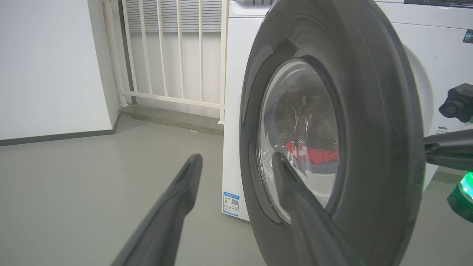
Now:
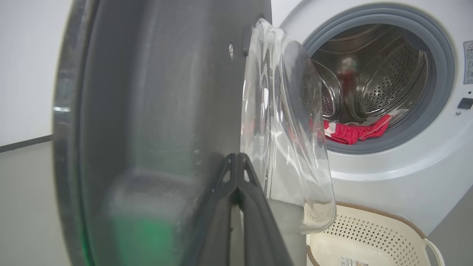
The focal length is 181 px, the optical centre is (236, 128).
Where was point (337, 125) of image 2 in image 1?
[307, 148]
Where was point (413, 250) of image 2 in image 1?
out of view
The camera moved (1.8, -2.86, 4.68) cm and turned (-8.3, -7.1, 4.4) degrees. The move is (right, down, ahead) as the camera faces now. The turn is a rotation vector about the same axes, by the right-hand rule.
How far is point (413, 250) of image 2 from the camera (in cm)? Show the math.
Same point in image 1: out of view, so can't triangulate
Depth: about 43.1 cm
